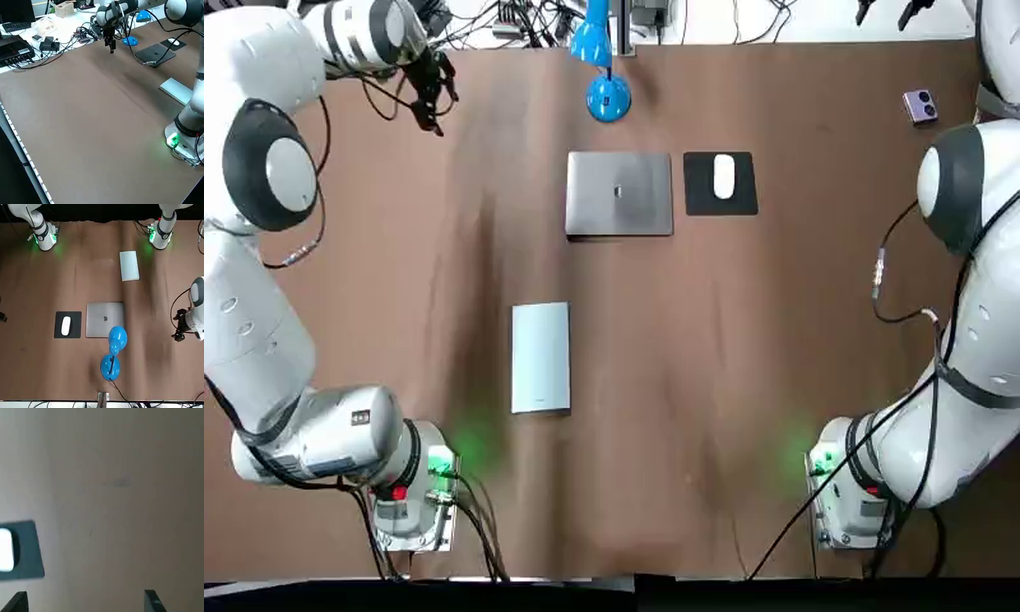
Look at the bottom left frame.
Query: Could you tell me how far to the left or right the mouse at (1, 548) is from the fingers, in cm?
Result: 24.4 cm to the left, roughly.
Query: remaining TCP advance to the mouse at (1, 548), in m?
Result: 0.350 m or so.
